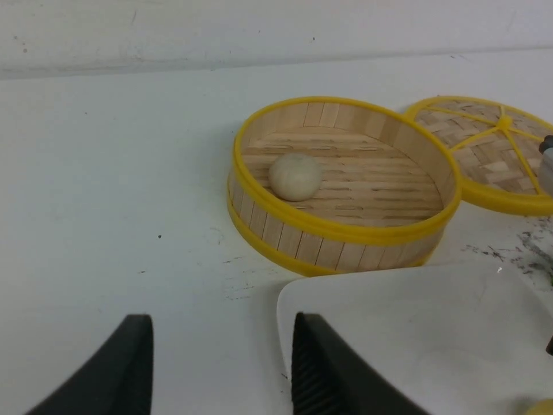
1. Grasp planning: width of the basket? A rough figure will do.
Around 9 inches, I'd say.
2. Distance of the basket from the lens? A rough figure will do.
The camera is 18 inches from the basket.
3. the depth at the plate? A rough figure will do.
Maybe 18 inches.
